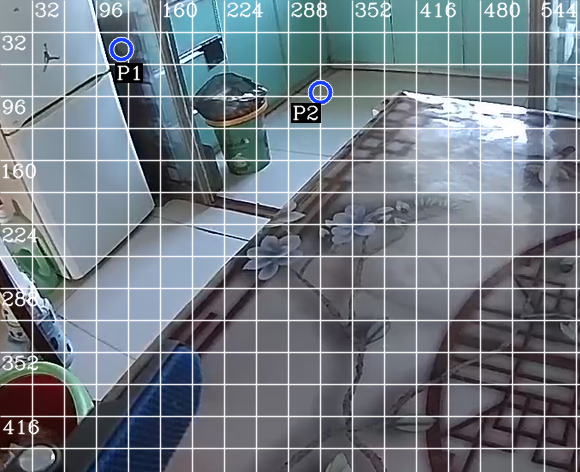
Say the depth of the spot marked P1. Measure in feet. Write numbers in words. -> six feet
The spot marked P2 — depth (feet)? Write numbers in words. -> nine feet
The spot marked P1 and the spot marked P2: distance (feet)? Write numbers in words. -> four feet
